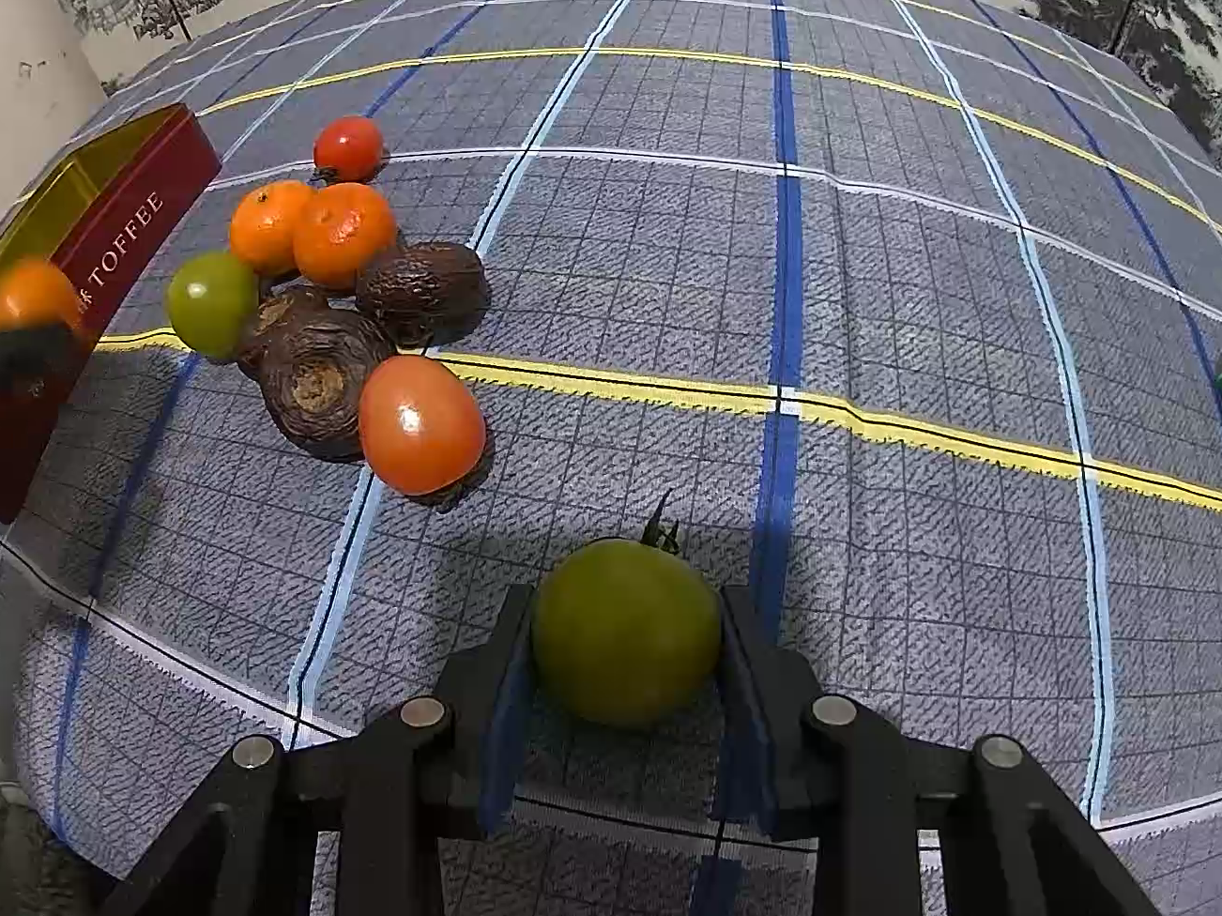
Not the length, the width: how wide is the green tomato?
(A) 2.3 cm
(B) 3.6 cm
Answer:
B
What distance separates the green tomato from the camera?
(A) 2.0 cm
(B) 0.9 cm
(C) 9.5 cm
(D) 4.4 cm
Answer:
C
